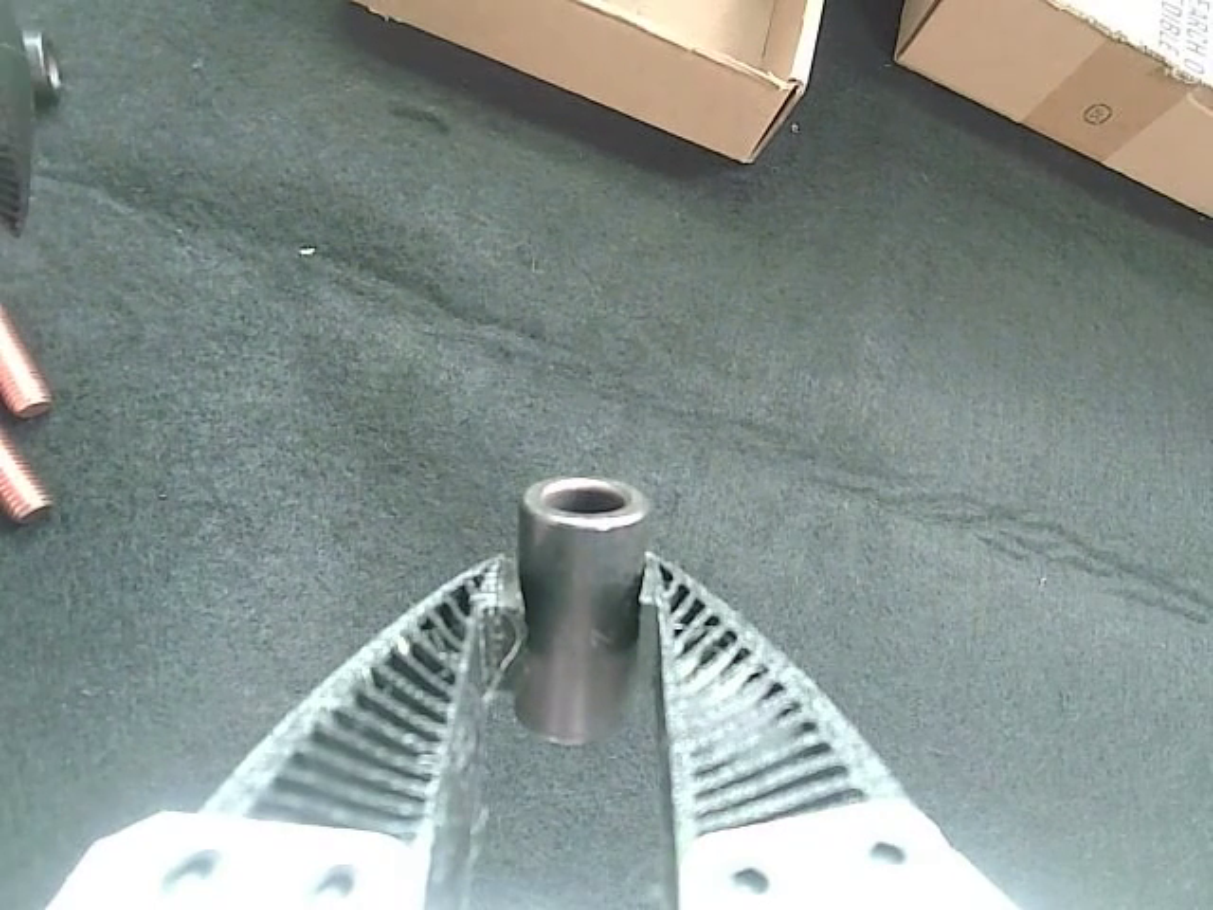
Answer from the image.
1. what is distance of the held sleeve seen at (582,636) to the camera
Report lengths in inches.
approximately 4.7 in
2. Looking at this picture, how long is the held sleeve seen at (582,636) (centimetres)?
approximately 4.0 cm
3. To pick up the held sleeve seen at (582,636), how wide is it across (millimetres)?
approximately 16 mm
